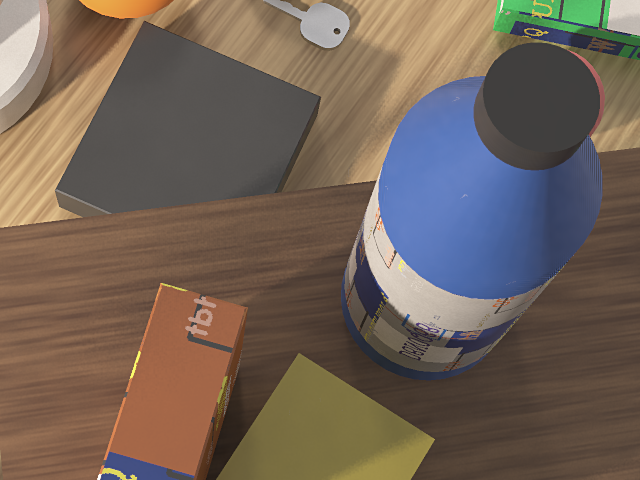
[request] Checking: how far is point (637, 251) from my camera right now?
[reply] 0.557 m.
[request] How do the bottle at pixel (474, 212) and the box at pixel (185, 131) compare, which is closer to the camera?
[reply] The bottle.
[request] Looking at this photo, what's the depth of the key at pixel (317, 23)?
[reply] 0.794 m.
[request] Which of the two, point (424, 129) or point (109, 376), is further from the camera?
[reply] Point (109, 376).
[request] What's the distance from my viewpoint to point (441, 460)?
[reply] 0.526 m.
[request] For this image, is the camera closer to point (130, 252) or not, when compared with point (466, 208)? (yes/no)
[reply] No.
